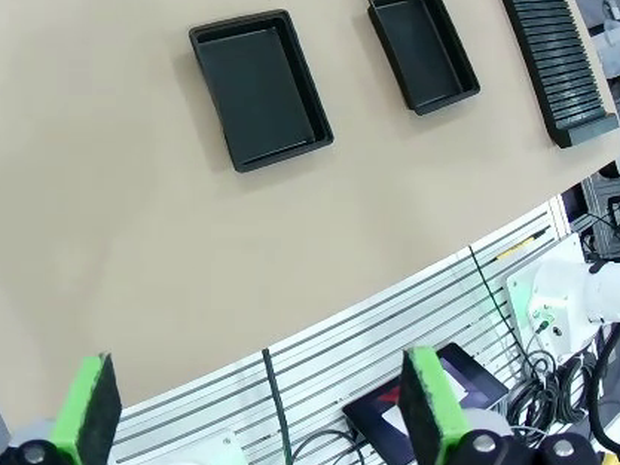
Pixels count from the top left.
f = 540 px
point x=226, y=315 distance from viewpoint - 63.8cm
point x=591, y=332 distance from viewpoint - 97.3cm
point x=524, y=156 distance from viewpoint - 86.1cm
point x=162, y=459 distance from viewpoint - 71.5cm
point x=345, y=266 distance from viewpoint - 70.8cm
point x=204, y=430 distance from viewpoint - 74.8cm
